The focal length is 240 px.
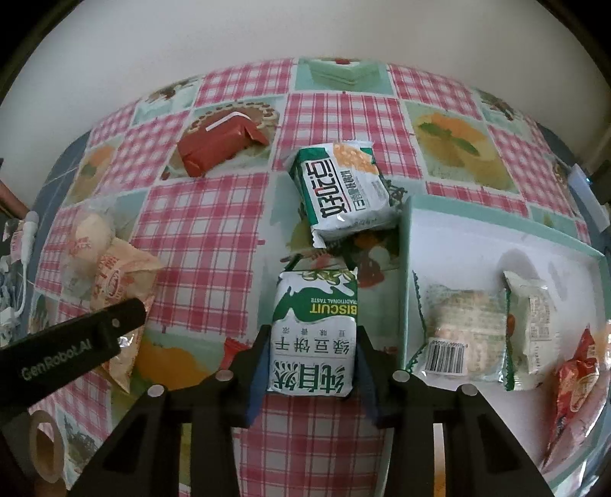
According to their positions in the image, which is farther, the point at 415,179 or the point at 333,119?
the point at 333,119

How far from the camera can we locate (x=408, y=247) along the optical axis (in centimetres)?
11.2

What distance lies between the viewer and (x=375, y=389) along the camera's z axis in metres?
0.070

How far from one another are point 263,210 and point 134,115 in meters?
0.307

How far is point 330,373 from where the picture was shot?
0.320 ft

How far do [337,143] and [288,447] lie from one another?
0.196m

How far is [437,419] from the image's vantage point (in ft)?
0.198

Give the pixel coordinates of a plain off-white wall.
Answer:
(267, 34)

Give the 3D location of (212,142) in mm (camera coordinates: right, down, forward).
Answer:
(-79, -103, 160)

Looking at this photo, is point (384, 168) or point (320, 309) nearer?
point (320, 309)

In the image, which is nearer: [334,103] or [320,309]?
[320,309]

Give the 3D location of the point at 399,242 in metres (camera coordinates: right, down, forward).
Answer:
(0.057, -0.017, 0.139)

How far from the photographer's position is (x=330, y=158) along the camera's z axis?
0.138 m

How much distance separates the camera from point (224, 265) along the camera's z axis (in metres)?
0.149

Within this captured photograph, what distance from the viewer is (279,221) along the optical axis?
15.7cm

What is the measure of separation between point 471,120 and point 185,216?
32.6 centimetres

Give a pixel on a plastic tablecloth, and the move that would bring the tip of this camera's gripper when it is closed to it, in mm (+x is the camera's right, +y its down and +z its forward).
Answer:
(214, 229), offset (-70, -65, 30)

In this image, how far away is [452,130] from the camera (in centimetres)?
18.6

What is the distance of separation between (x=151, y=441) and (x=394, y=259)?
153 millimetres
